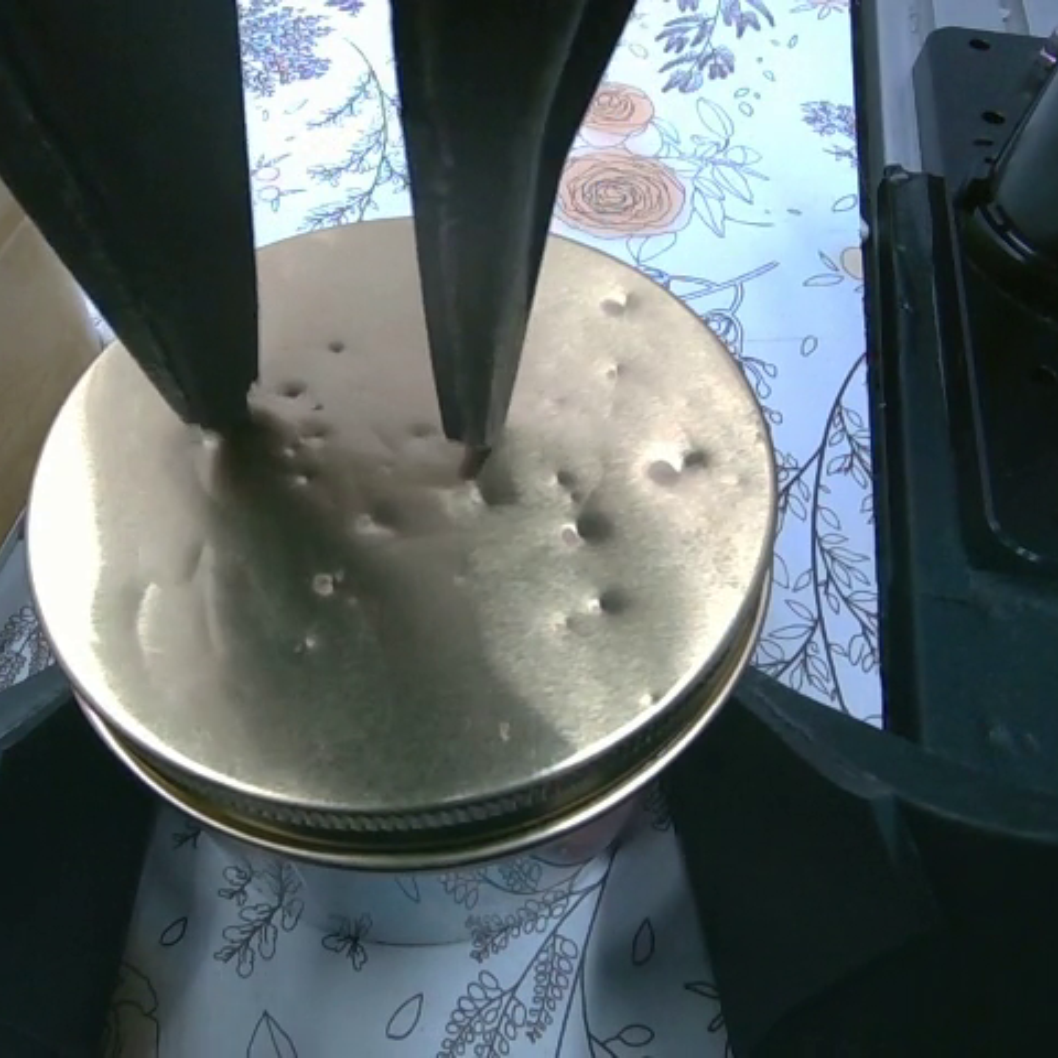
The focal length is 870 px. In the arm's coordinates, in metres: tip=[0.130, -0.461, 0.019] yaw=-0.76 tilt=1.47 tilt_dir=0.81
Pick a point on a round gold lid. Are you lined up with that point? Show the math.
Round gold lid: at (395, 576)
Where the gripper would land, going straight down: (413, 641)
Error right in the image ≈ -0.003 m
Error up in the image ≈ -0.025 m (measured in the arm's xy plane; from this camera angle, the point appears above the landing spot)
Image right, in the arm's axes = (cos(yaw), sin(yaw)) = (cos(-0.76), sin(-0.76)) = (0.725, -0.689)
Image up, in the arm's axes = (-sin(yaw), cos(yaw)) = (0.689, 0.725)
Move = error right × image right + error up × image up = -0.003 × (0.725, -0.689) + (-0.025) × (0.689, 0.725) = (-0.019, -0.016) m
Target = tip + move = (0.130, -0.461) + (-0.019, -0.016) = (0.111, -0.477) m
Distance to move = √((-0.019)² + (-0.016)²) = 0.025 m
Lined up (within 0.02 m)? 0.025 ≥ 0.02, so no
